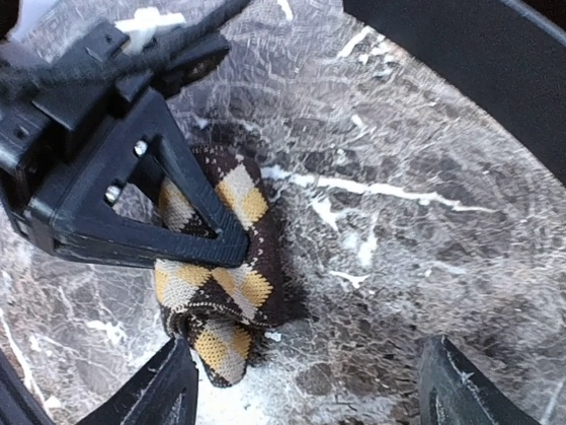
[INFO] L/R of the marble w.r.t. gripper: Right
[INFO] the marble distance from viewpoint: 16 centimeters
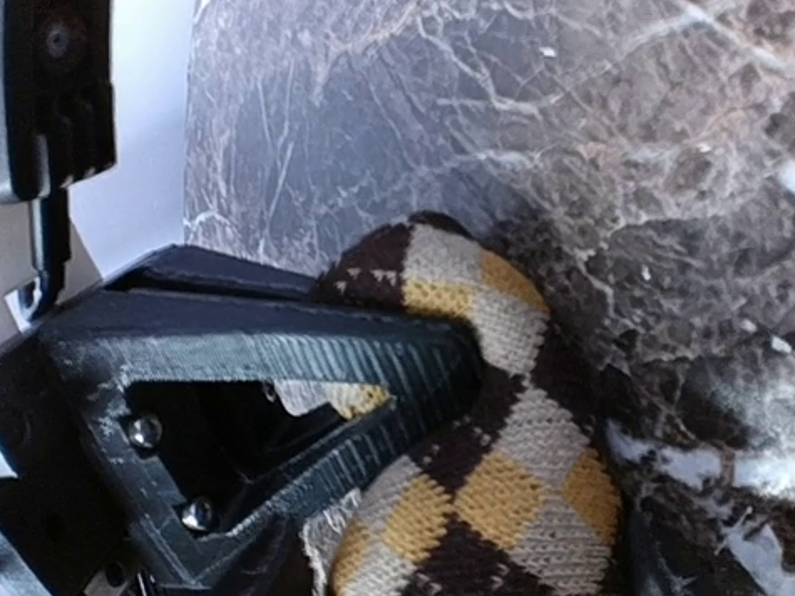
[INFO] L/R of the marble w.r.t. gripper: Right
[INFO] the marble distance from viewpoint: 7 centimeters
